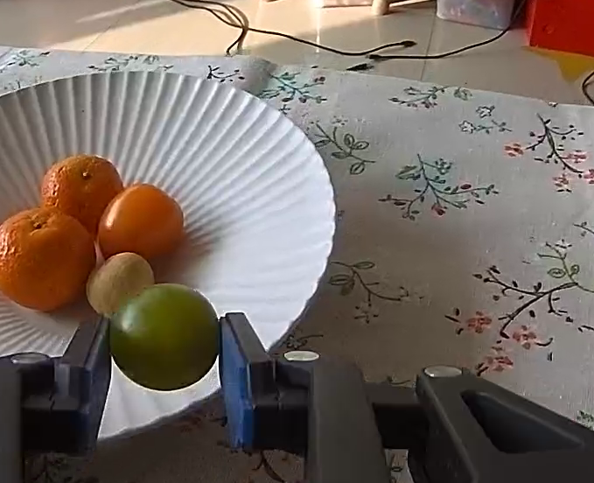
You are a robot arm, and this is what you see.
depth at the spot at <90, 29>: 44 inches
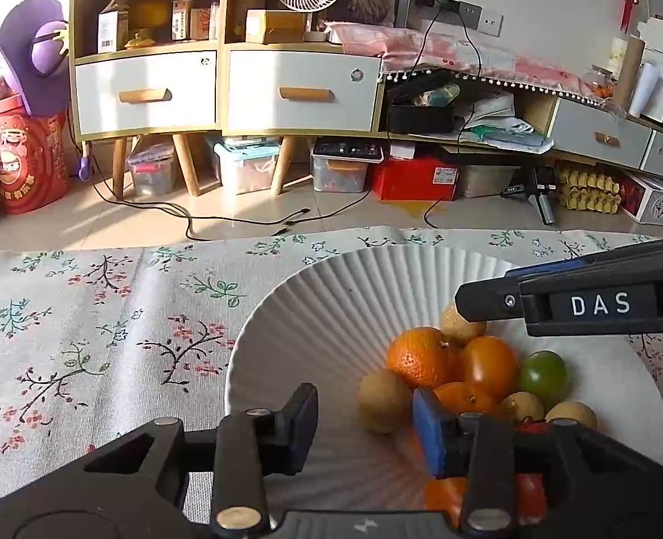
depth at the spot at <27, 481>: 6 inches
